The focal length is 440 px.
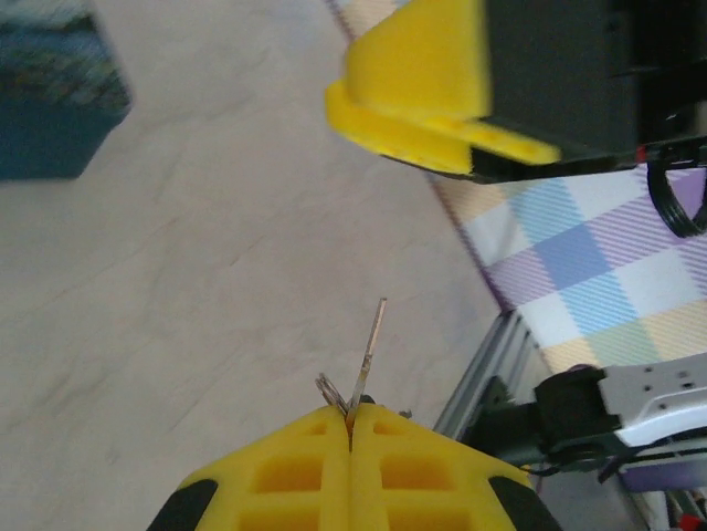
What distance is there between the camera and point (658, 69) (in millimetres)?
111

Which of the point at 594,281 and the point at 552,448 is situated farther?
the point at 594,281

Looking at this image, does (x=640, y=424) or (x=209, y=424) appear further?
(x=640, y=424)

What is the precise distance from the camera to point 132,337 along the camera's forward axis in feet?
0.86

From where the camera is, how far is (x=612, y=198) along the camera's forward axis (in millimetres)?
651

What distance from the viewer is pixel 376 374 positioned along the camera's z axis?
0.41 metres

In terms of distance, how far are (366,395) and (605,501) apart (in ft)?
1.98

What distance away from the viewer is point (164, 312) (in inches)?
11.12

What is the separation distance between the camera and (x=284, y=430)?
8.0cm

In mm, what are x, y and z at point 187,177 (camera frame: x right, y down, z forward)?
(-127, -71, 343)

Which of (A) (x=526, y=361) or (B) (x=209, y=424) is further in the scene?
(A) (x=526, y=361)

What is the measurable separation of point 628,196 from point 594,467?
0.41 metres

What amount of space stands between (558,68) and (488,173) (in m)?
0.07

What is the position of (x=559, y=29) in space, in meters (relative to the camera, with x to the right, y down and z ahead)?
(0.050, -0.056, 0.101)

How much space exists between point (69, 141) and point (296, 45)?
41.1cm

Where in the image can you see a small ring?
(329,389)

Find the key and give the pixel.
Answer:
[370, 344]

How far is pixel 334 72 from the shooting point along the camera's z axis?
618 millimetres

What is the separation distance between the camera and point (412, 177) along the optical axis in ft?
2.19
